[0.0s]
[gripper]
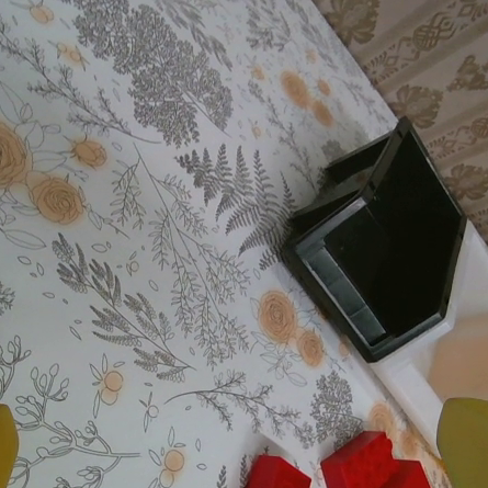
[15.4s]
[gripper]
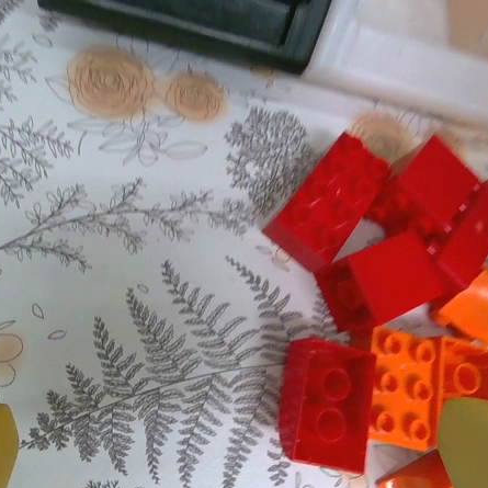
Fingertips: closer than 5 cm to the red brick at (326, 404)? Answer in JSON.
{"result": false}
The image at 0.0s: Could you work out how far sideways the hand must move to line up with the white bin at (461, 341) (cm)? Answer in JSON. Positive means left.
{"left_cm": -24.8}
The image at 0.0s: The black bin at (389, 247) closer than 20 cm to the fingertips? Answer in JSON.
{"result": false}
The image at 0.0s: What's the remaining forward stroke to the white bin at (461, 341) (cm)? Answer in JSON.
{"result_cm": 29.1}
